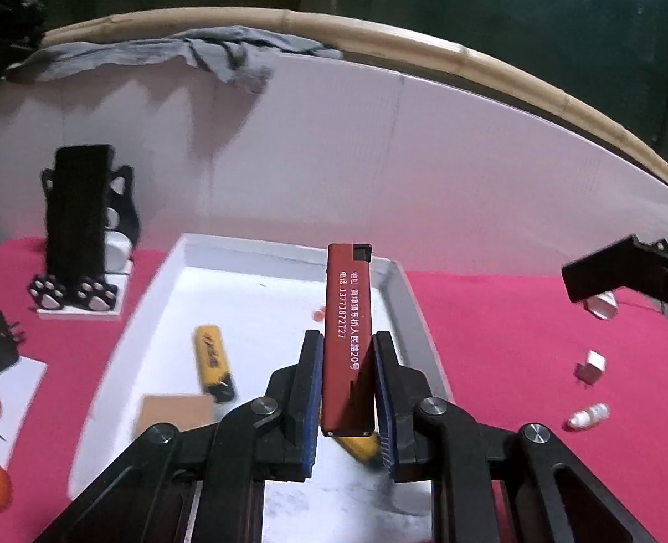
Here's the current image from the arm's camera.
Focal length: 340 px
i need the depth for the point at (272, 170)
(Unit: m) 0.36 m
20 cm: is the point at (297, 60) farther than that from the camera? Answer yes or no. Yes
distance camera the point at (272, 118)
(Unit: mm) 332 mm
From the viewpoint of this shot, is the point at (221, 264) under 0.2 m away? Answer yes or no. No
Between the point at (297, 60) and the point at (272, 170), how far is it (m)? 0.13 m
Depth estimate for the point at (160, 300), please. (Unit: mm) 300 mm
